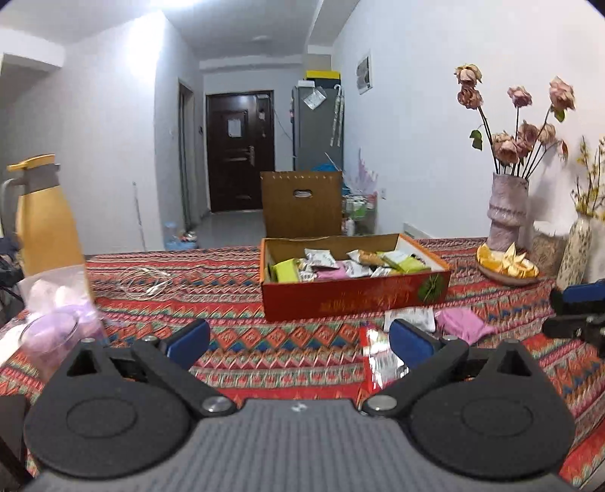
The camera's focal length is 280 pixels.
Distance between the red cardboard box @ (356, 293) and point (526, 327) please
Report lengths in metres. 0.322 m
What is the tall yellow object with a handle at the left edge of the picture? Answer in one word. Jug
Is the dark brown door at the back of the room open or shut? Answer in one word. Shut
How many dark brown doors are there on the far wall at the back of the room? Just one
